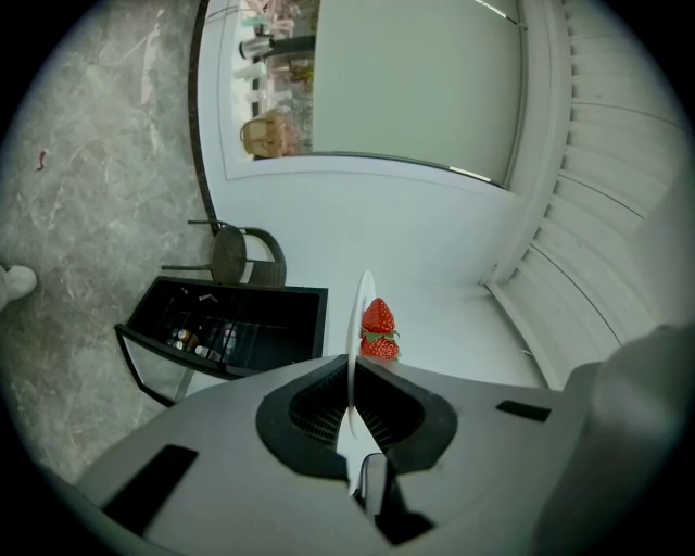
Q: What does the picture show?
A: A sideways fisheye view from a gripper, with strawberries by a white plate, and a room with a dark chair, an open black cabinet holding small items, and a large window.
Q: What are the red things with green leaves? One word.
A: Strawberries
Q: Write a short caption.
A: A gripper's fisheye view of a room, turned on its side.
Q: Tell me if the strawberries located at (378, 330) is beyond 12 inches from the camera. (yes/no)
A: no
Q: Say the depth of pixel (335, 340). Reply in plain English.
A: Pixel (335, 340) has a depth from the camera of 43.5 inches.
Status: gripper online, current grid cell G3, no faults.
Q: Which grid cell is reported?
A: Grid cell G3
